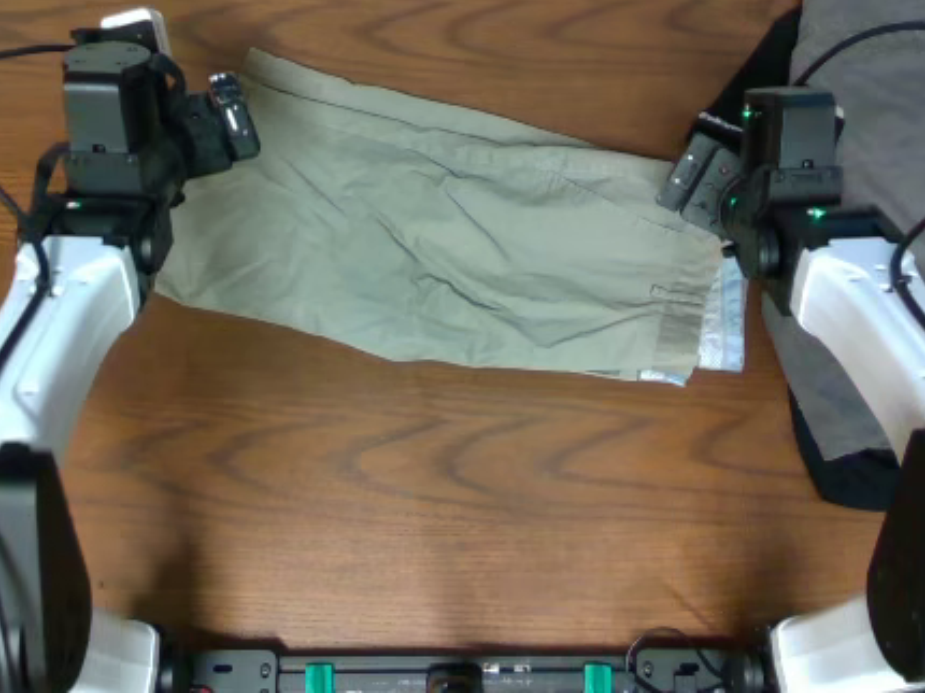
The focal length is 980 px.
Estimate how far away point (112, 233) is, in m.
0.594
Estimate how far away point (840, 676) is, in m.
0.595
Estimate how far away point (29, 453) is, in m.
0.440
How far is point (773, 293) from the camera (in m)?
0.650
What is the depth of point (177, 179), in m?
0.722
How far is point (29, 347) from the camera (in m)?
0.506
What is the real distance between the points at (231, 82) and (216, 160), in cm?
6.1
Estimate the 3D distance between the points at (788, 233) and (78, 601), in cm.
46.7
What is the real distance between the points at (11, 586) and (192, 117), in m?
0.414
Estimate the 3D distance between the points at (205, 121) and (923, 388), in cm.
52.0
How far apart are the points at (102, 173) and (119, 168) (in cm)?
1.2
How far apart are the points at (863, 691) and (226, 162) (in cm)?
56.7
